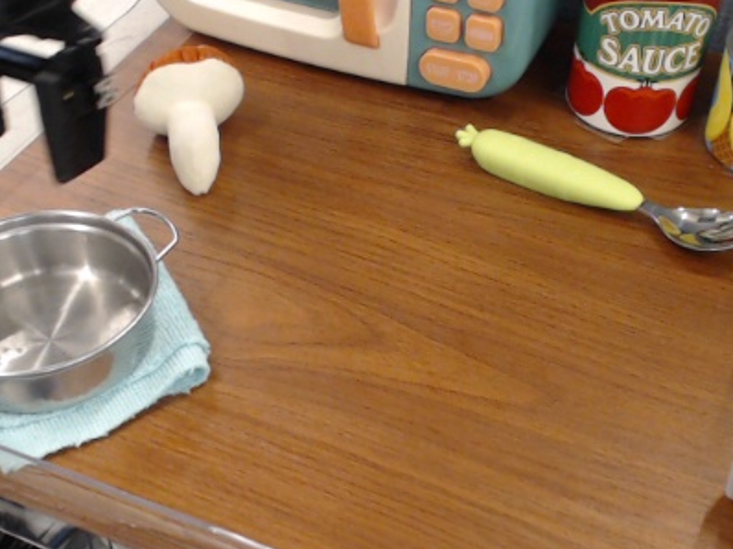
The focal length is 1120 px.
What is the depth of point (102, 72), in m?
0.439
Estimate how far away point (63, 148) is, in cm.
44.9
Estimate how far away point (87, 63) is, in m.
0.431
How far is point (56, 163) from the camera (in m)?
0.457
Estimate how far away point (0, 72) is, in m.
0.457
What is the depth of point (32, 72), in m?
0.447
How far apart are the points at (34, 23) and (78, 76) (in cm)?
2.6
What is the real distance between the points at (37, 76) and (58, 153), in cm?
3.2
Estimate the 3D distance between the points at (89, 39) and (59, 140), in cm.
4.6
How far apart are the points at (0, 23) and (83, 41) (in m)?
0.037
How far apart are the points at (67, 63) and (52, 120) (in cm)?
2.4
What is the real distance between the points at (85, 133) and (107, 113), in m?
0.013
